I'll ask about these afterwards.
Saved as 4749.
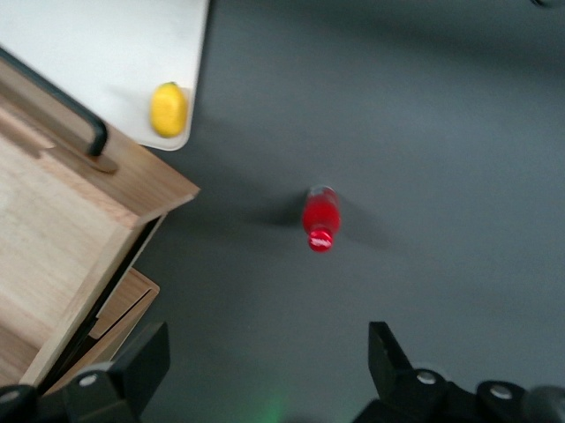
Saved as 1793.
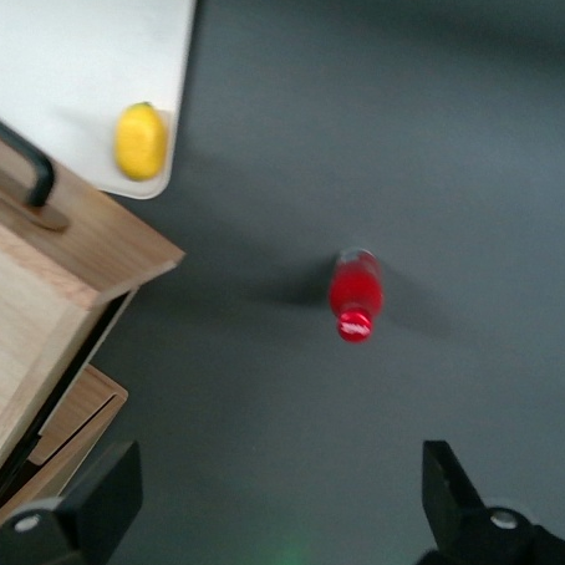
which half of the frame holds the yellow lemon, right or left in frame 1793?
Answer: left
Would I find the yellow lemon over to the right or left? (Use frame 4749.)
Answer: left
